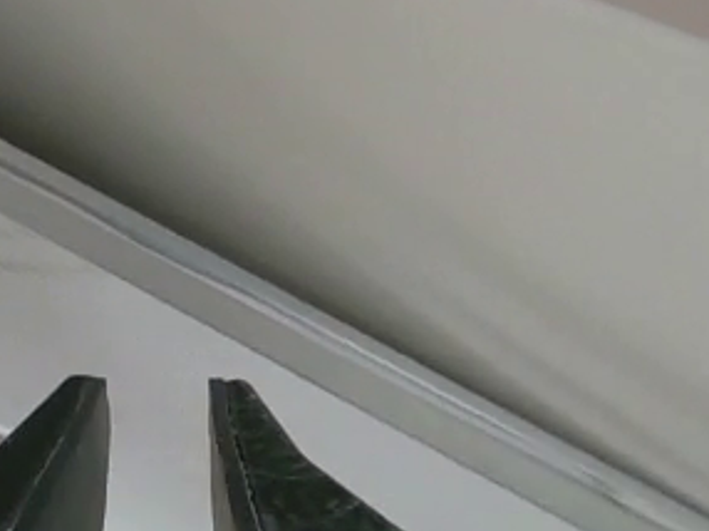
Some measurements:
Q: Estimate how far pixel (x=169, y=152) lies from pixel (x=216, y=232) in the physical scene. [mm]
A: 53 millimetres.
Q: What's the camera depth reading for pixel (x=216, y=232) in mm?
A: 514 millimetres.
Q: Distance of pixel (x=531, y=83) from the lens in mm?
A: 366 millimetres.
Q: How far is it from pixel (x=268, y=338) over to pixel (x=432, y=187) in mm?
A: 113 millimetres.
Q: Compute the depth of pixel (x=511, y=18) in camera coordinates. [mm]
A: 349 millimetres.
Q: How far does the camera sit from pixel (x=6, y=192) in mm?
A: 464 millimetres.
